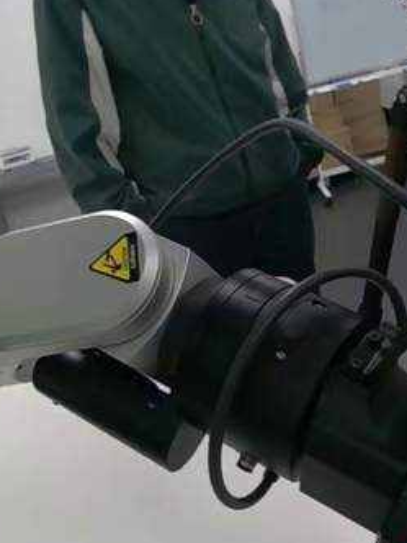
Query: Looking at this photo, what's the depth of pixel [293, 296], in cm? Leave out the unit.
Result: 27.7
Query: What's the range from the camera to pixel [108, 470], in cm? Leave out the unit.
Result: 72.6
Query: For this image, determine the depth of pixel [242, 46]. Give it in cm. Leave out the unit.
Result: 119.9
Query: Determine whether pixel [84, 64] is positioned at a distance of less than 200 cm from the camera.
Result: yes
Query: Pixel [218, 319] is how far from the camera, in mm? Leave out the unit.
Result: 289
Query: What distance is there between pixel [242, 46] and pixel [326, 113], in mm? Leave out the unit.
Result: 3748
